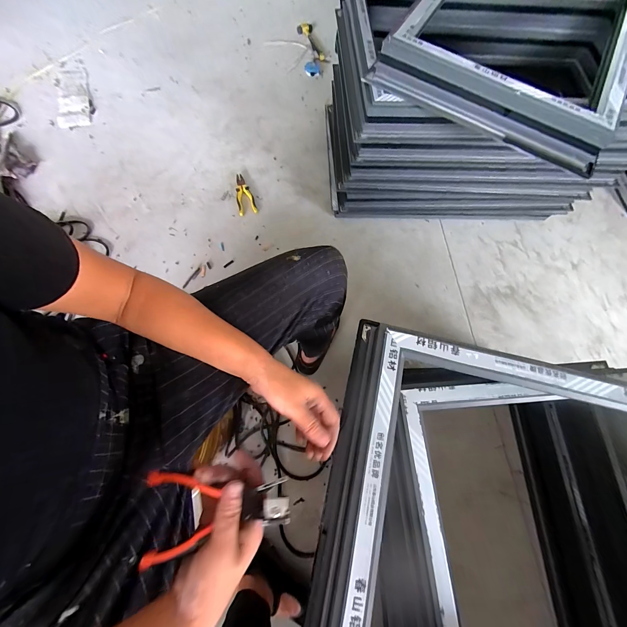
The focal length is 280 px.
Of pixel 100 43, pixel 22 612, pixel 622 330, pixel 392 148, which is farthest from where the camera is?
pixel 100 43

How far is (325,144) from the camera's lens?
1.179 metres

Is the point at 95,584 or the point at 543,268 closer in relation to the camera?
the point at 95,584

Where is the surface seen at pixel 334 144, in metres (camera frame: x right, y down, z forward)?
(0.079, -0.629, 1.027)

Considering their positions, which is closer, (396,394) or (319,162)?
(396,394)

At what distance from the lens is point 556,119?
1.865ft

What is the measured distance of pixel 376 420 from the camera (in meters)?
0.419

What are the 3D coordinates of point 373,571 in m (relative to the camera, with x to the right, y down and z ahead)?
(0.077, 0.334, 0.358)

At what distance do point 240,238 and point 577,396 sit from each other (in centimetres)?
100.5

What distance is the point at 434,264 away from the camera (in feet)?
3.408

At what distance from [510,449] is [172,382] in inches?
38.69

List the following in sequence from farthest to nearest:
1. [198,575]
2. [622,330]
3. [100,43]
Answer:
[100,43] > [622,330] > [198,575]

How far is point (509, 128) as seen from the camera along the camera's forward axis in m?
0.610

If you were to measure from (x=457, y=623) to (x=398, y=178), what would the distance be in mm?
1012

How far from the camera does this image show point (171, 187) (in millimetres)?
1080

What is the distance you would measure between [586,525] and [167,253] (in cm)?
141.7

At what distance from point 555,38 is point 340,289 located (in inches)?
47.38

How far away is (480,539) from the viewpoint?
0.768m

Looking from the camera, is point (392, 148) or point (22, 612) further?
point (392, 148)

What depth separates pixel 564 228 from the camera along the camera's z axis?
1142 millimetres

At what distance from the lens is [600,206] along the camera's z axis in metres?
1.214

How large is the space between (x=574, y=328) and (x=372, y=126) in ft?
3.306

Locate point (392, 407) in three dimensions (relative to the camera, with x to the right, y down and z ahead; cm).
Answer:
(12.3, 14.5, 42.8)
